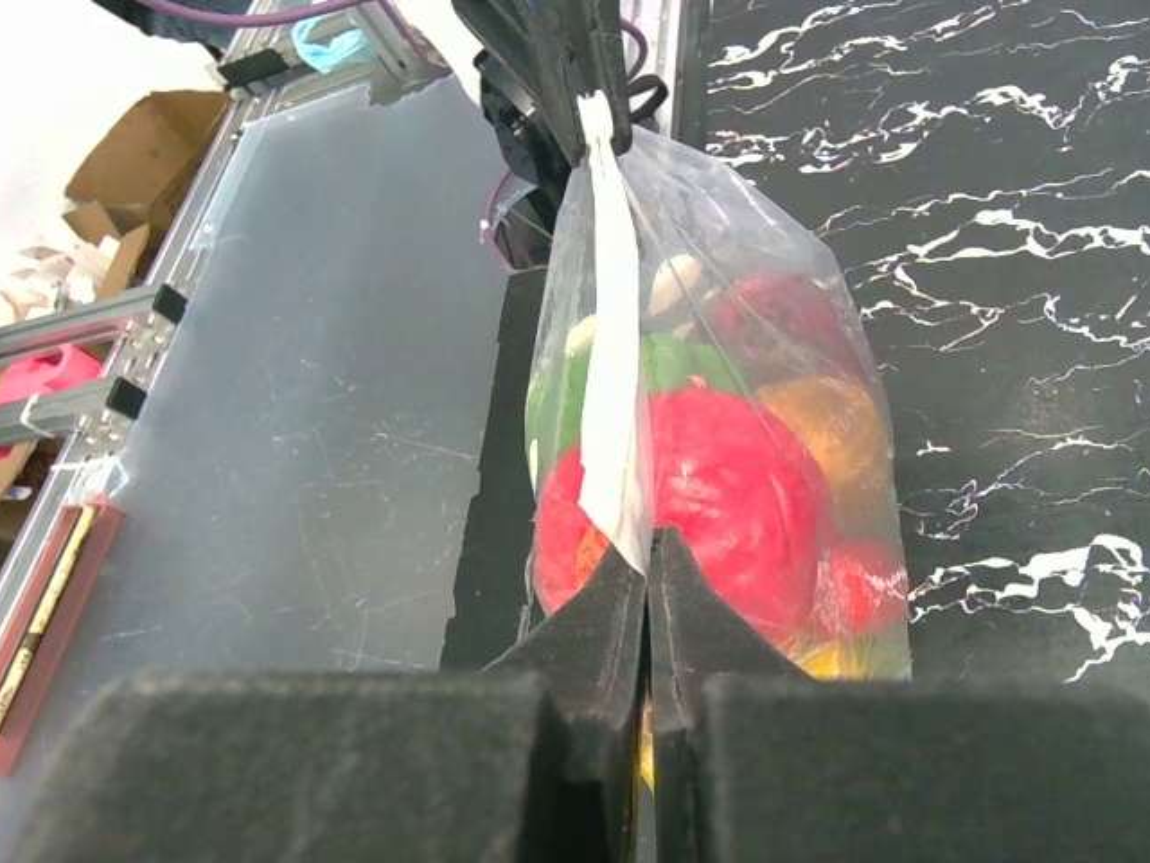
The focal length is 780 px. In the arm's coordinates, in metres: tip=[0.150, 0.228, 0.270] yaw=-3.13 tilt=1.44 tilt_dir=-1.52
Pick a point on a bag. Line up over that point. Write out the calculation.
Bag: pixel (707, 430)
Where the gripper would land: (828, 759)
Gap right in the image ≈ 0.014 m (as if seen from straight overhead; perspective puts the point's pixel left of the landing spot)
Gap up in the image ≈ 0.030 m
Image right, in the arm's axes = (cos(yaw), sin(yaw)) = (cos(-3.13), sin(-3.13)) = (-1.000, -0.012)
Image up, in the arm's axes = (-sin(yaw), cos(yaw)) = (0.012, -1.000)
Move = gap right · image right + gap up · image up = 0.014 · (-1.000, -0.012) + 0.030 · (0.012, -1.000) = (-0.014, -0.030) m
Target = tip + move = (0.150, 0.228) + (-0.014, -0.030) = (0.136, 0.198) m
Distance to move = √((-0.014)² + (-0.030)²) = 0.033 m
Lined up before the move (within 0.02 m)? 0.033 ≥ 0.02, so no
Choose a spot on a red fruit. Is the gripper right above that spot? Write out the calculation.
Red fruit: pixel (739, 486)
Where the gripper would land: (828, 759)
Gap right in the image ≈ 0.019 m (as if seen from straight overhead; perspective puts the point's pixel left of the landing spot)
Gap up in the image ≈ 0.017 m
Image right, in the arm's axes = (cos(yaw), sin(yaw)) = (cos(-3.13), sin(-3.13)) = (-1.000, -0.012)
Image up, in the arm's axes = (-sin(yaw), cos(yaw)) = (0.012, -1.000)
Move = gap right · image right + gap up · image up = 0.019 · (-1.000, -0.012) + 0.017 · (0.012, -1.000) = (-0.019, -0.017) m
Target = tip + move = (0.150, 0.228) + (-0.019, -0.017) = (0.131, 0.211) m
Distance to move = √((-0.019)² + (-0.017)²) = 0.025 m
Lined up (within 0.02 m)? 0.025 ≥ 0.02, so no
